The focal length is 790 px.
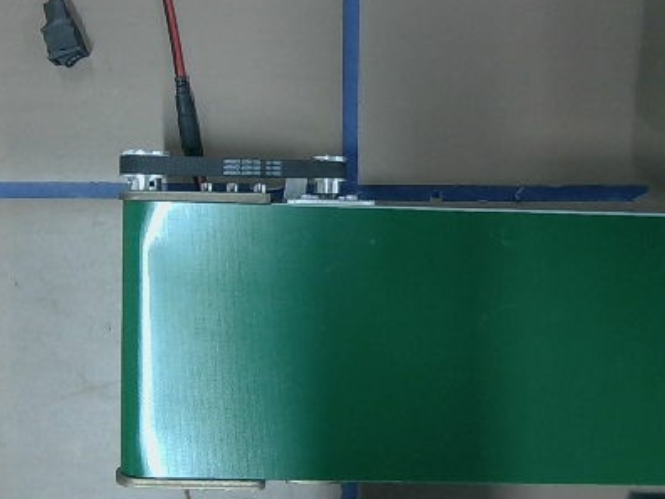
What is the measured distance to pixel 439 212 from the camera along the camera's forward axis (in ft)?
1.313

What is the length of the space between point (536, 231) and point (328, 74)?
0.158 m

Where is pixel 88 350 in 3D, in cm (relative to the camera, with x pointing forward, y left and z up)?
(49.1, 15.3, -6.3)

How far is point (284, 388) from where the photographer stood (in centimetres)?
40.9

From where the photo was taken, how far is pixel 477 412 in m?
0.414

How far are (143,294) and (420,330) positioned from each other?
14.3cm

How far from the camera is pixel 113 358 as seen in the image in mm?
493

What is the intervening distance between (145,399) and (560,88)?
0.300m

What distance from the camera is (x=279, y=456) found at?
414 mm

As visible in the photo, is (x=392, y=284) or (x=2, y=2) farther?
(x=2, y=2)

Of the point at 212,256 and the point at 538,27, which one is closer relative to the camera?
the point at 212,256

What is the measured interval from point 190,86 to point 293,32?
0.226 feet

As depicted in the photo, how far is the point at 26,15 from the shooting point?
1.505 ft

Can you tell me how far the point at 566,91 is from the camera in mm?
474

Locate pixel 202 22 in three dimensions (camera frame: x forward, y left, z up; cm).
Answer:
(46.2, 7.7, 13.4)

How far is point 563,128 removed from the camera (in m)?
0.477

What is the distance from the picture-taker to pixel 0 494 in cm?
50.3

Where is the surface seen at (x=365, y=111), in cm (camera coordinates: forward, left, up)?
(47.3, -2.0, 8.3)

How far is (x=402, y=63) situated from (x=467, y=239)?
12.9 centimetres

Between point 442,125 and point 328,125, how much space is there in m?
0.069

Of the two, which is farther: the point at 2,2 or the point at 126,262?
the point at 2,2
